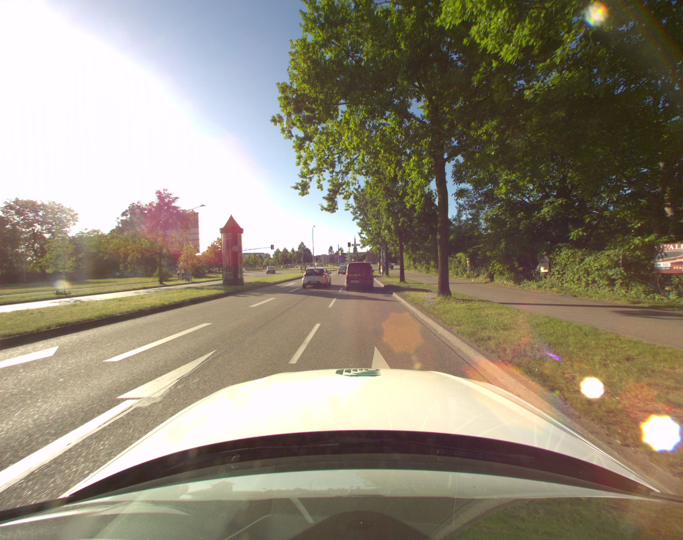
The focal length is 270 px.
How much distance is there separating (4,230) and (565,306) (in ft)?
320

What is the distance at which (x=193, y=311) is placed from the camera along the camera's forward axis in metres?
9.91

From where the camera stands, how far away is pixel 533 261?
14515 millimetres

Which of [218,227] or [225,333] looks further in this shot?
[218,227]

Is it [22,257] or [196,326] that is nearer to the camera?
[196,326]

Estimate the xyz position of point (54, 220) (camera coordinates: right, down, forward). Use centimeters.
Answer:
(-6792, -1163, 6740)

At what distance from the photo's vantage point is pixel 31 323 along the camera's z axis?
23.4 feet

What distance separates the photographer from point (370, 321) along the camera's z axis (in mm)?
7526

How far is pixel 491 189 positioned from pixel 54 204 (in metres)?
101

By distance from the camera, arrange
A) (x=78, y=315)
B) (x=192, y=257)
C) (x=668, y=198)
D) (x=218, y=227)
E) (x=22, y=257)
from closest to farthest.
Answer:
(x=78, y=315)
(x=668, y=198)
(x=218, y=227)
(x=192, y=257)
(x=22, y=257)

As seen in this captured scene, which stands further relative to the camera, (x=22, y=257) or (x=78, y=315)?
(x=22, y=257)

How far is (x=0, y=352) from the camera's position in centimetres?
549

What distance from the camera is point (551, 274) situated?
42.0 ft

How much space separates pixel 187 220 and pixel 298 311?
98.6 feet

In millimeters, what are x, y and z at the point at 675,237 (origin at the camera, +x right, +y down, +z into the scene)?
(11375, -1092, 8674)

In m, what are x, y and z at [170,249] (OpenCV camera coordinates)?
(-20.23, -2.42, 33.11)

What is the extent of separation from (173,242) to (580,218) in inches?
1520

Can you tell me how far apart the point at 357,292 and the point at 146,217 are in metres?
26.4

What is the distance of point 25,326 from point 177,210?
98.4 ft

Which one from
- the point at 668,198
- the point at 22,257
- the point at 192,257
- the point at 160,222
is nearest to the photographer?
the point at 668,198

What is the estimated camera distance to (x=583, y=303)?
8.11 metres

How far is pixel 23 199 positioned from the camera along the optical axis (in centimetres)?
6751

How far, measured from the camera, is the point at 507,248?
13.0 m
